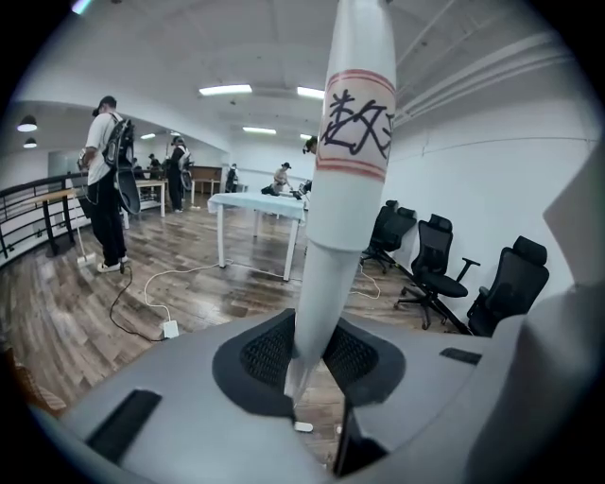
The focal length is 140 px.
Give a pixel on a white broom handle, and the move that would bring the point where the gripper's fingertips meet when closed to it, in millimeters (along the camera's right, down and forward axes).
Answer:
(352, 180), offset (12, -78, -55)

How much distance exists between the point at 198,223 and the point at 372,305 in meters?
3.097

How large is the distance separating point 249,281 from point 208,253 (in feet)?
2.381

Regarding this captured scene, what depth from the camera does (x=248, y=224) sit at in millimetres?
2973

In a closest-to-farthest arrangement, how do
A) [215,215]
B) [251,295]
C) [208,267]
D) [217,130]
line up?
[251,295] < [208,267] < [215,215] < [217,130]

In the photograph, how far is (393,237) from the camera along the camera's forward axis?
196.5 centimetres

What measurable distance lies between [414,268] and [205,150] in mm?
7416

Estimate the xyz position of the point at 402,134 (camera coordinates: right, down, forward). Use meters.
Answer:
(2.230, -2.413, 2.455)

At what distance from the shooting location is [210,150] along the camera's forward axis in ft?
15.346

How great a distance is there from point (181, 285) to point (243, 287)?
1.847 ft

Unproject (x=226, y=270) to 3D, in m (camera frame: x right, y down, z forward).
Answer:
(-0.809, 0.321, 1.352)

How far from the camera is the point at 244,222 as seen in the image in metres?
3.031

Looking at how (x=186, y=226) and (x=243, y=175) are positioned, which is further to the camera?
(x=243, y=175)

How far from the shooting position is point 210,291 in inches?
40.53

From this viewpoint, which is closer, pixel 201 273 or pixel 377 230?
pixel 201 273

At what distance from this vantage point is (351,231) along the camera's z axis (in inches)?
2.39

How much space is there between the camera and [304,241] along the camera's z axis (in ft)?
8.777

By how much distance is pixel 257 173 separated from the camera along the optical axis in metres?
5.196
